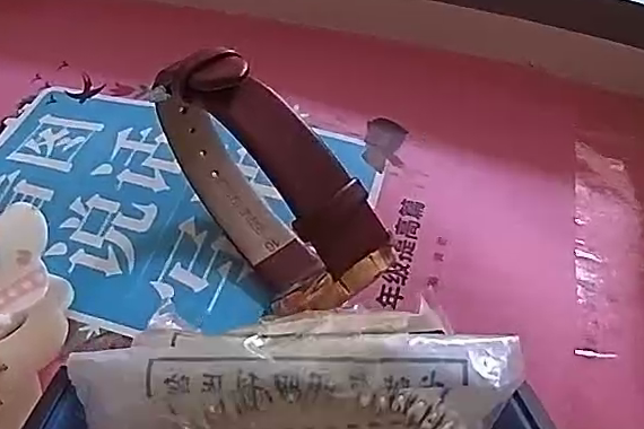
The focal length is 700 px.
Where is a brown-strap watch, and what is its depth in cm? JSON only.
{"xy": [334, 252], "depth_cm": 14.4}
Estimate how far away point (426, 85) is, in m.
0.236
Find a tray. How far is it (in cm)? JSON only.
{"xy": [534, 134], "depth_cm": 22.0}
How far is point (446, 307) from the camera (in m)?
0.173
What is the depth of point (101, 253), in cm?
18.5
